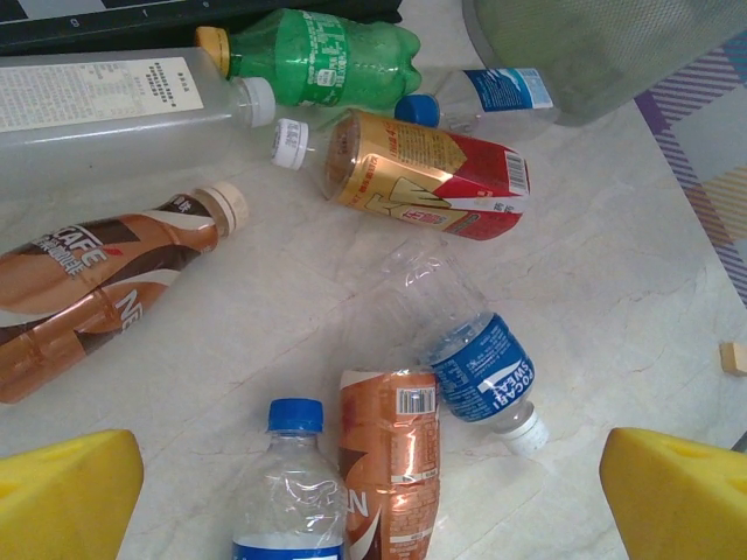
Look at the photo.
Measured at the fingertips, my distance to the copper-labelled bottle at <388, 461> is 15.6cm.
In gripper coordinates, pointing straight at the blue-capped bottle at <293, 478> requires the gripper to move down.
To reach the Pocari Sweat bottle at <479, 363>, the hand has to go right.
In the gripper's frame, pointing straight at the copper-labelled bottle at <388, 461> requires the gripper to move down.
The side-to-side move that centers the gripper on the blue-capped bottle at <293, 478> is 3.7cm left.
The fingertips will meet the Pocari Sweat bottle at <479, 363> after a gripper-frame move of 6.8cm right, 9.4cm down and 16.0cm forward.
